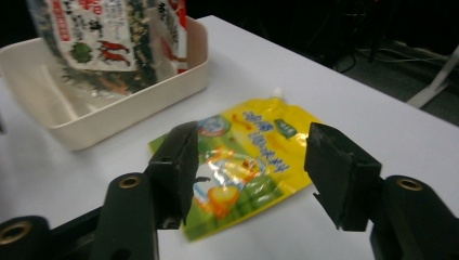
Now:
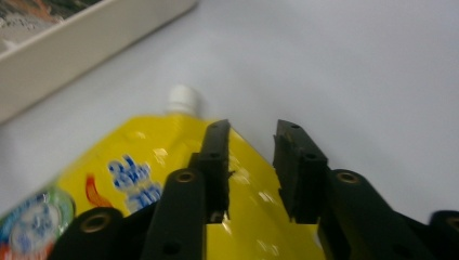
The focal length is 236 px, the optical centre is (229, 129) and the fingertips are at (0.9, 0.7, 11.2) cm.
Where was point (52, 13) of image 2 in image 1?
[127, 89]
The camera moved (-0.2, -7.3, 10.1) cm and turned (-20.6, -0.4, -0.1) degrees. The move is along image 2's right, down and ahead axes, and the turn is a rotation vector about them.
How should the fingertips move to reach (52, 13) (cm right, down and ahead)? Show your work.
In image 1: (127, 89)
Lens distortion: small
Corrected for the turn = (127, 89) rotated by (20.6, 0.4, 0.1) degrees = (115, -8)
Disparity in x = 115 - 52 = 63 px
Pixels from centre = 115 - 229 = -114 px
Depth = (focal length * move right - pixels from centre * move ahead) / disparity = (236 * (-0.2) - (-114) * 10.1) / 63 = (-47.2 - (-1151.4)) / 63 = 1104.2 / 63 = 17.5 cm
Right of the camera = (x - centre x) * depth / focal length = (52 - 229) * 17.5 / 236 = -13.1 cm
Down from the camera = (y - centre y) * depth / focal length = (13 - 129) * 17.5 / 236 = -8.6 cm
Offset = (right, down, depth) - fingertips = (-13.1, -8.6, 17.5) - (0.9, 0.7, 11.2) = (-14.0, -9.3, 6.3) cm
Between the fingers? no
